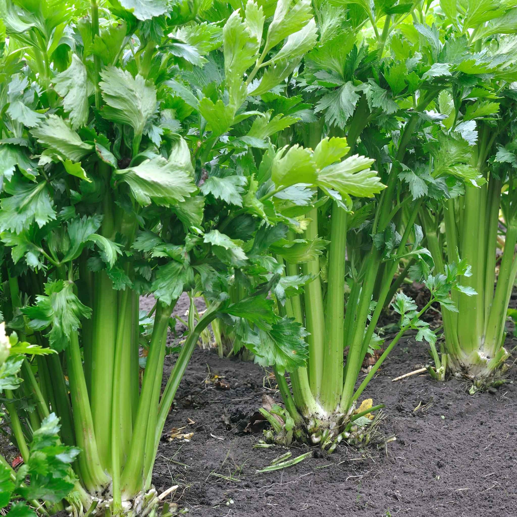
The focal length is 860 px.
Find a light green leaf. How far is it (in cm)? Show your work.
Pixel: (239, 54)
Edges: (223, 132), (250, 7)
Span in the image = sqrt((250 - 223)^2 + (132 - 7)^2) = 128 px
Physical span ≈ 13.5 cm
Distance from the camera = focal length * physical span / span in the image = 860 * 13.5 / 128 = 90.7 cm
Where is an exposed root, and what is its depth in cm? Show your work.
Pixel: (322, 429)
Edges: (265, 429), (380, 433)
Span in the image = sqrt((380 - 265)^2 + (433 - 429)^2) = 115 px
Physical span ≈ 15.5 cm
Distance from the camera = focal length * physical span / span in the image = 860 * 15.5 / 115 = 115.9 cm
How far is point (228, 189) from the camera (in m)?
0.886
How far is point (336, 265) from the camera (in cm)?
113.5
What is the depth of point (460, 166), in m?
1.107
